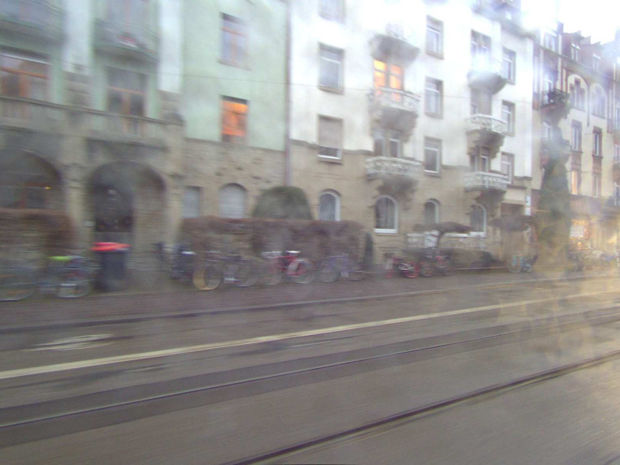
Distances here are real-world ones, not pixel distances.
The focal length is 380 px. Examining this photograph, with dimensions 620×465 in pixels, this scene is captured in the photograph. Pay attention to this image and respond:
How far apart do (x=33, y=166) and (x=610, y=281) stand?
70.1 ft

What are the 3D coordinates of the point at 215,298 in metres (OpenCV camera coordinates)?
(-2.58, 1.74, 10.46)

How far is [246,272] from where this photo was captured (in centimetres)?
1115

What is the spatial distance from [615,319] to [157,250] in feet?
44.1

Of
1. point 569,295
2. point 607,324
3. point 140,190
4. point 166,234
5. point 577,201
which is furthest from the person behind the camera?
point 577,201

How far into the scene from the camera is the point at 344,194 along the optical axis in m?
20.1

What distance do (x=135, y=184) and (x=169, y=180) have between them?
1813mm

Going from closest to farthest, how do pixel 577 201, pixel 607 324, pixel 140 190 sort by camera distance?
pixel 607 324
pixel 140 190
pixel 577 201

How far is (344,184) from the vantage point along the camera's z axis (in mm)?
20070

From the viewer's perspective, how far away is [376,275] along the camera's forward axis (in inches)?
521

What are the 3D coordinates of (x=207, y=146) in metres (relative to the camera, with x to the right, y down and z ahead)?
(-4.39, -3.53, 16.39)

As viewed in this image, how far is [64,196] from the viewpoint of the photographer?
481 inches

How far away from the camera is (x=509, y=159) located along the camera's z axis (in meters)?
27.3

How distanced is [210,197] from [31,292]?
339 inches

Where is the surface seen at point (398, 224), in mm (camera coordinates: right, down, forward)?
(5018, -430, 21438)

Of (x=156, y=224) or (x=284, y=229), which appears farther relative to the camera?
(x=156, y=224)

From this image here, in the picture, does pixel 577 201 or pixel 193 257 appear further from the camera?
pixel 577 201

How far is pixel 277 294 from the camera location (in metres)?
11.4

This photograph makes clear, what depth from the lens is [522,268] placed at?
17.5 metres

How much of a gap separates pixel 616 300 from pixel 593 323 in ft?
13.1

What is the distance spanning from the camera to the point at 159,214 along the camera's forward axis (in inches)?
591

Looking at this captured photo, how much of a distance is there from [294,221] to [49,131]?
9156 mm

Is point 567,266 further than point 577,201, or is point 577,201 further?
point 577,201
